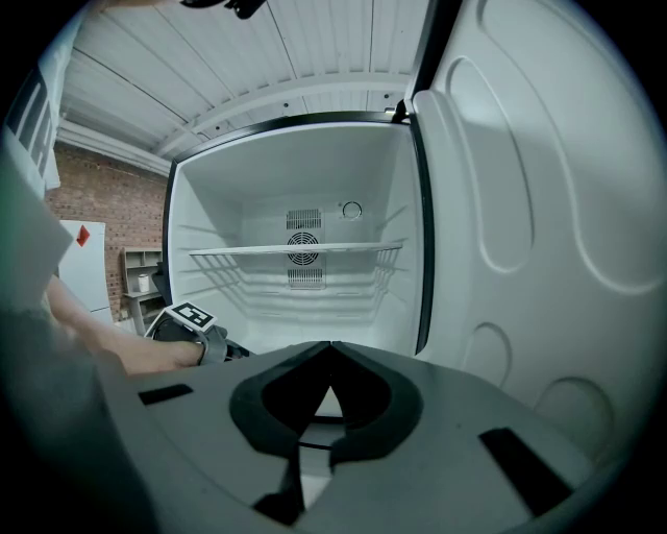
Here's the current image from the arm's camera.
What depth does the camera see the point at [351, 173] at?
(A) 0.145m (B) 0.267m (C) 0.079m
(B)
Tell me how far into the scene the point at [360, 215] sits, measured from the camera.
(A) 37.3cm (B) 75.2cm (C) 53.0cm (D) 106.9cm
(A)
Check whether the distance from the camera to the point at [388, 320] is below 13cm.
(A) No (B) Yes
(A)
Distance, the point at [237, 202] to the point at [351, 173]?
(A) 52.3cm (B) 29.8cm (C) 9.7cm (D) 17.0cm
(B)
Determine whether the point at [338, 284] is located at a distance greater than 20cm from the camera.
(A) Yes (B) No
(A)
